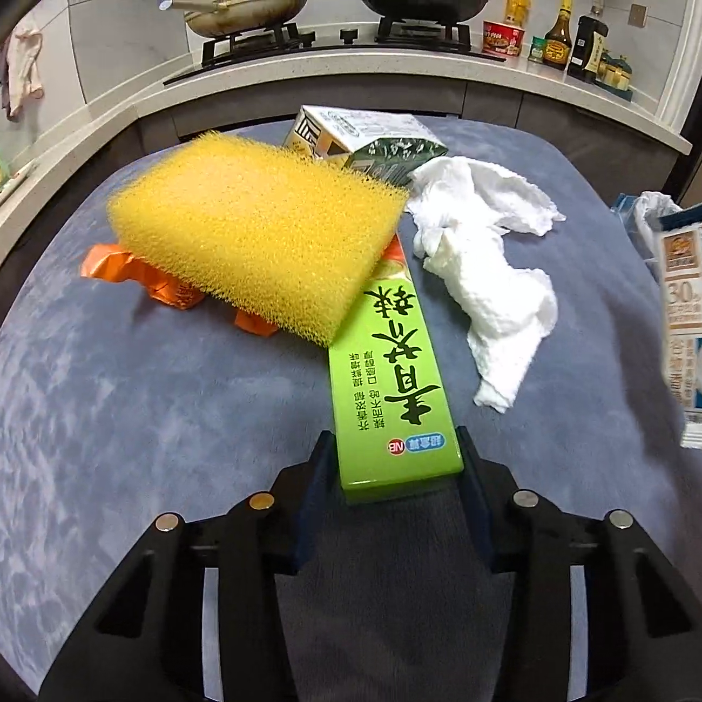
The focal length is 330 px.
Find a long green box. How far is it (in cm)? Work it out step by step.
Pixel: (391, 378)
Edge pixels: (330, 389), (437, 364)
Span in the image = √((437 - 330)² + (389 - 364)²) = 110 px
True span ≈ 3.8 cm
Distance from the camera = focal length · true span / span in the image = 330 · 3.8 / 110 = 11.4 cm
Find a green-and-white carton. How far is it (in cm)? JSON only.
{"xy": [359, 141], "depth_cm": 14.5}
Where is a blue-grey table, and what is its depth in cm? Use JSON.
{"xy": [148, 405], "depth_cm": 14.1}
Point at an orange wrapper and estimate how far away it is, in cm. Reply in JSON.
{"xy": [121, 265], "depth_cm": 13.1}
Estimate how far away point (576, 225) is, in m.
0.233
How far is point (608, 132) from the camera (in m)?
0.512
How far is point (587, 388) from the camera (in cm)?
15.2
